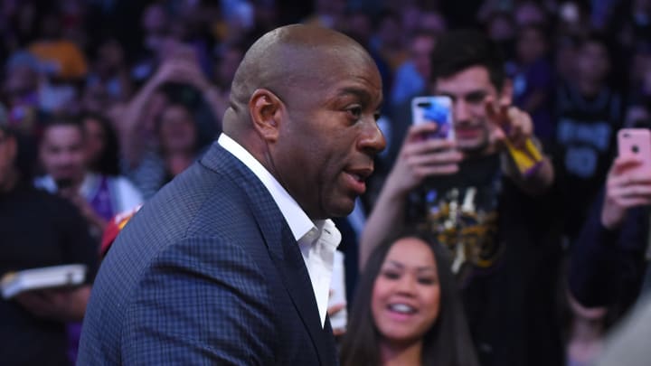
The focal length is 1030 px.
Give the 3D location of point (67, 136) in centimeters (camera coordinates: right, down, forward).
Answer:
(-128, -23, 509)

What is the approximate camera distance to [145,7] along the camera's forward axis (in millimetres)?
10672

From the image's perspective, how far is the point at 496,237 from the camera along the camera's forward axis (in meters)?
3.63

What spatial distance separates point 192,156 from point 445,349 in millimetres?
2390

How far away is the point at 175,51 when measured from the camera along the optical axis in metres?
6.80

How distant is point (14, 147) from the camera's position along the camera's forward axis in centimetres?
430

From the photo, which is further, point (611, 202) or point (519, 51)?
point (519, 51)

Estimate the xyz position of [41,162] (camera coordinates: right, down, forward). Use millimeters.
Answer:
(-1518, -111, 5488)

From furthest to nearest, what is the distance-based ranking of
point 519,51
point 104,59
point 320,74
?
point 104,59 → point 519,51 → point 320,74

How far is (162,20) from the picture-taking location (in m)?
9.68

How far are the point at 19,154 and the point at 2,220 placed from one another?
0.80 m

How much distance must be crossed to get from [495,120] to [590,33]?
3.68 metres

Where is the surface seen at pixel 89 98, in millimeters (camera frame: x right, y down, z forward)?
(-1978, -714, 8633)

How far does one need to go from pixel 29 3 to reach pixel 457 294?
8250mm

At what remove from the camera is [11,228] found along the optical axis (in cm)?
401

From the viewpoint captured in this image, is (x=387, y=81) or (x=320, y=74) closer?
(x=320, y=74)

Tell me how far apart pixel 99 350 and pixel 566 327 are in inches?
149

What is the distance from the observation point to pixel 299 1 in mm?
10664

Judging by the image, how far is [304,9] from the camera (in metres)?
10.6

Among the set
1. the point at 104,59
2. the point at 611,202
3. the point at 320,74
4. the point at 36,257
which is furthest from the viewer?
the point at 104,59

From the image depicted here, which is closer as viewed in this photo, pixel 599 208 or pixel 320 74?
pixel 320 74

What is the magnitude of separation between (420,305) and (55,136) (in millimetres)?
2478

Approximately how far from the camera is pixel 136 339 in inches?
59.4
